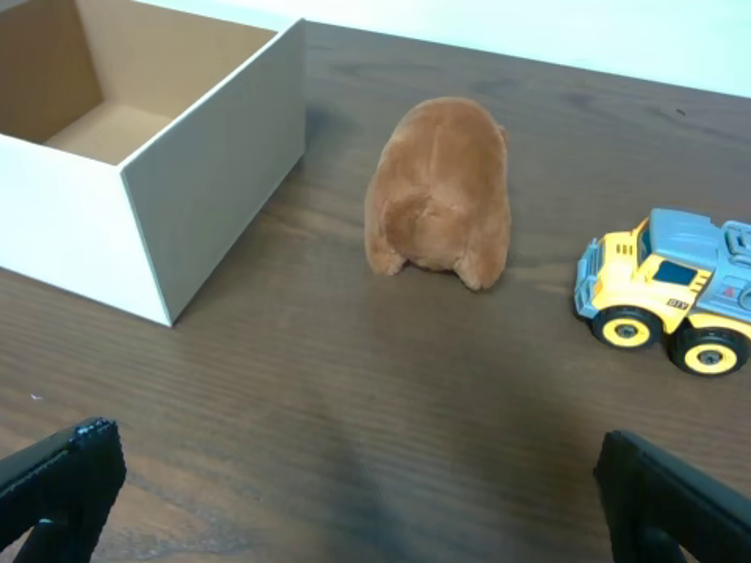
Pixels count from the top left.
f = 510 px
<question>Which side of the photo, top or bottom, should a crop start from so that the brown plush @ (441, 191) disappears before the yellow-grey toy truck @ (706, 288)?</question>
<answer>top</answer>
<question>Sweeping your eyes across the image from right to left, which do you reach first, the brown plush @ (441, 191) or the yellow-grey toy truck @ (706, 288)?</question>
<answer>the yellow-grey toy truck</answer>
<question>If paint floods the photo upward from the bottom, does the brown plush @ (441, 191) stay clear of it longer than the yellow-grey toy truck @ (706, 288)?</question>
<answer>yes</answer>
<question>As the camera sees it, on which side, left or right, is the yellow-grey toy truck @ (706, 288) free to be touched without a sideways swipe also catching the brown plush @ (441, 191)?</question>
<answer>right</answer>
